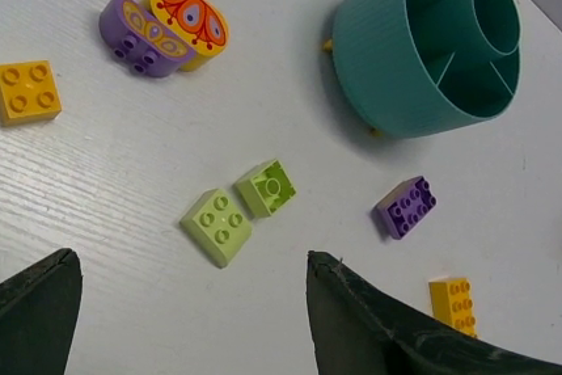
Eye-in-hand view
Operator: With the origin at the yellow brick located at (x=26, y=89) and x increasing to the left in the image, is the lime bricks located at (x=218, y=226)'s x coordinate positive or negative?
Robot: Negative
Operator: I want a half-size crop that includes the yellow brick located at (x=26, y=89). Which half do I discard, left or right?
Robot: Right
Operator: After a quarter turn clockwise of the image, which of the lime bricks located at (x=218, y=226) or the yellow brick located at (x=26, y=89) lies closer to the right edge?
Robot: The yellow brick
